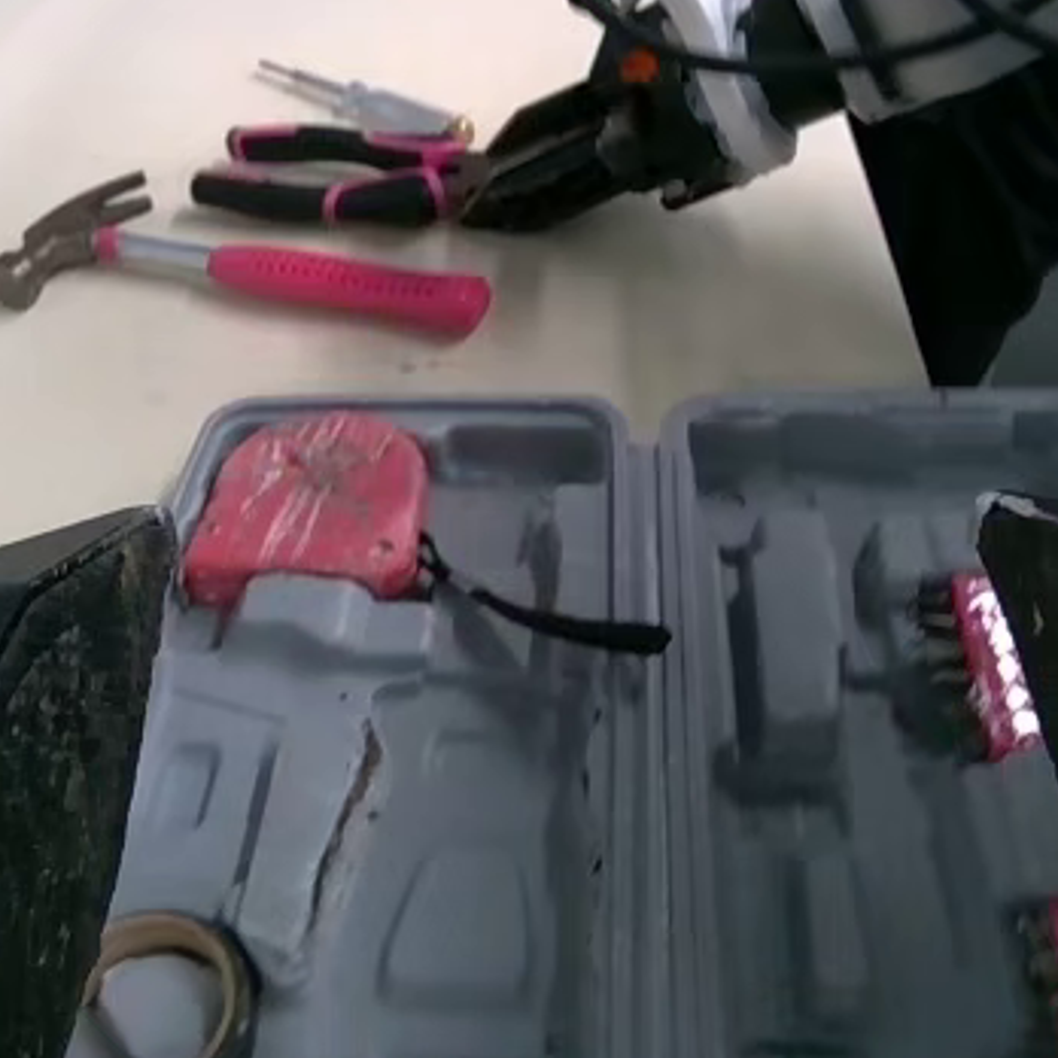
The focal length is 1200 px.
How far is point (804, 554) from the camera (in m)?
0.279
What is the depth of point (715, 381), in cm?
35.1
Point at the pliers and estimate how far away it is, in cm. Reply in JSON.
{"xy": [427, 180], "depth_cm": 42.3}
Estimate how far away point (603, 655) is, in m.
0.262
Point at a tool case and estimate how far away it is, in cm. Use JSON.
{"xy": [557, 895], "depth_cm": 22.4}
